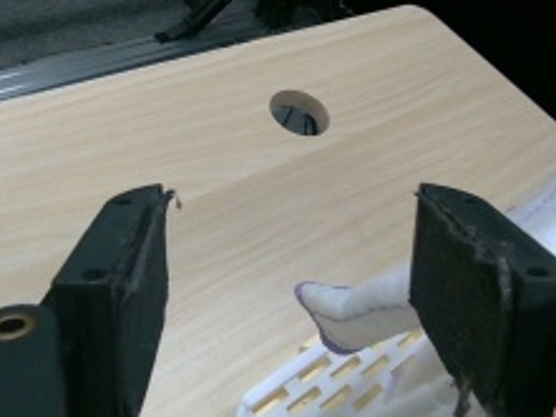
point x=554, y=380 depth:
7 centimetres.
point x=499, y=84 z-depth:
54 centimetres.
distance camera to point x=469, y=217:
9 centimetres.
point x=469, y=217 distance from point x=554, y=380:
3 centimetres.
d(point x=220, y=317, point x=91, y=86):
19 centimetres.
